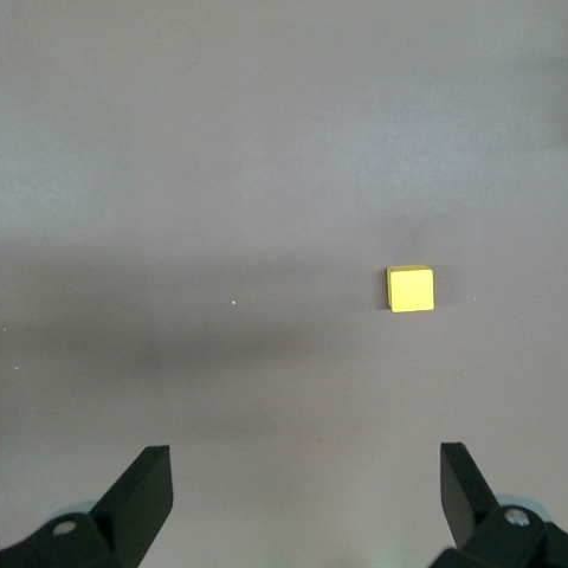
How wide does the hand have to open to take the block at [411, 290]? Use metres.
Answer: 0.056 m.
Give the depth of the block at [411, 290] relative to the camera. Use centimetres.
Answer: 54.4 cm.
